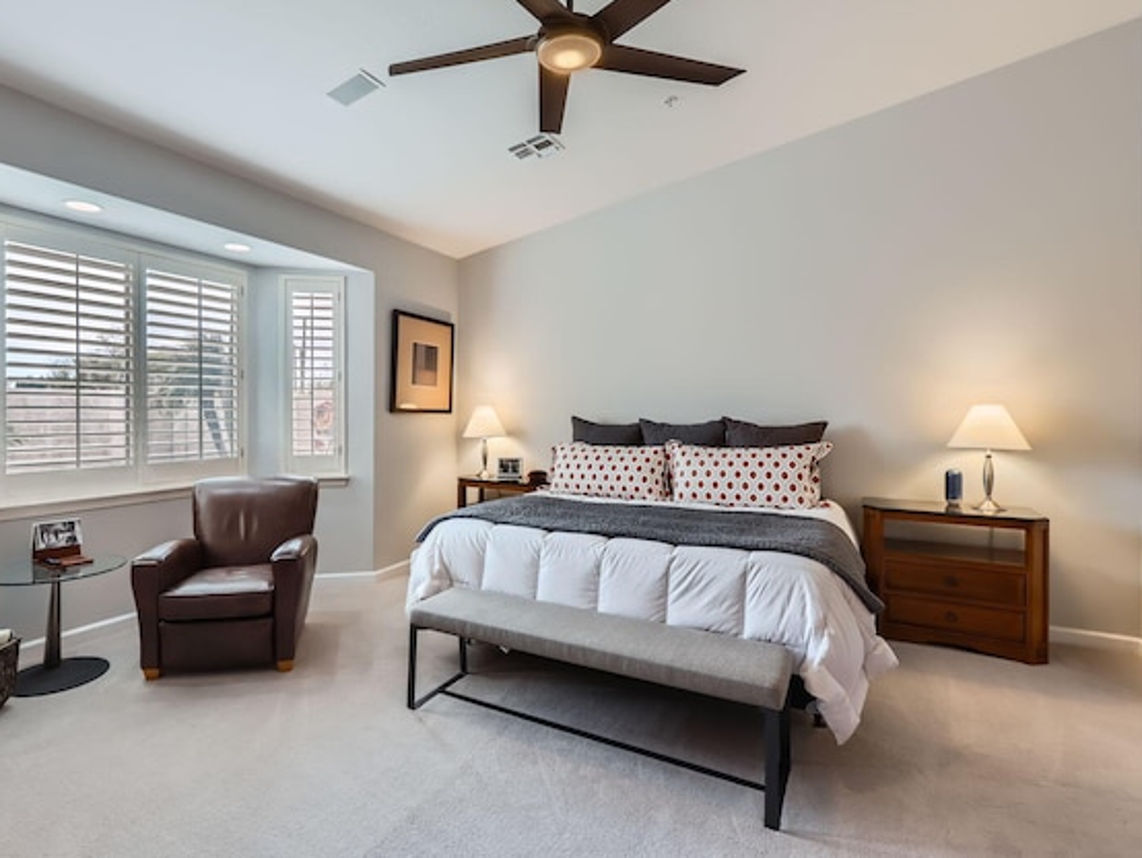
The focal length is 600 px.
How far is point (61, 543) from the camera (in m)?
2.945
